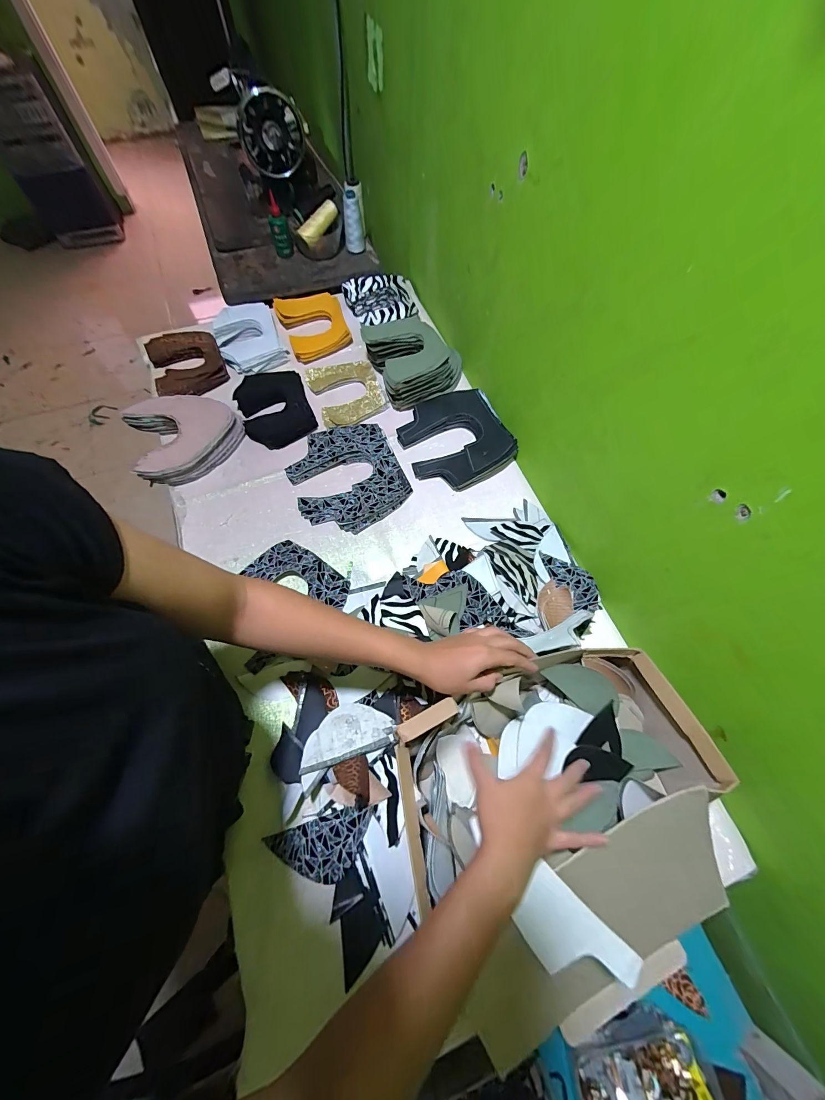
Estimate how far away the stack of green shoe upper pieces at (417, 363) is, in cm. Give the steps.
Opposite edges: (369, 325), (408, 410)
Real size ≈ 18.4 cm
Size in pixels = sqrt((408 - 369)^2 + (410 - 325)^2) = 94 px
Focal length ≈ 370 px
Distance = focal length * real size / size in pixels = 370 * 18.4 / 94 = 72.4 cm
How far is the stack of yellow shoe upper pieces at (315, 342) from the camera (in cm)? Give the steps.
Opposite edges: (286, 298), (313, 362)
Real size ≈ 14.8 cm
Size in pixels = sqrt((313 - 286)^2 + (362 - 298)^2) = 69 px
Distance = focal length * real size / size in pixels = 370 * 14.8 / 69 = 79.4 cm
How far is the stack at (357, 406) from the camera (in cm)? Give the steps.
Opposite edges: (334, 364), (359, 423)
Real size ≈ 12.6 cm
Size in pixels = sqrt((359 - 334)^2 + (423 - 364)^2) = 64 px
Distance = focal length * real size / size in pixels = 370 * 12.6 / 64 = 72.8 cm
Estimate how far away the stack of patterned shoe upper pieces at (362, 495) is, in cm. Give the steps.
Opposite edges: (297, 506), (395, 455)
Real size ≈ 19.3 cm
Size in pixels = sqrt((395 - 297)^2 + (506 - 455)^2) = 110 px
Distance = focal length * real size / size in pixels = 370 * 19.3 / 110 = 64.9 cm
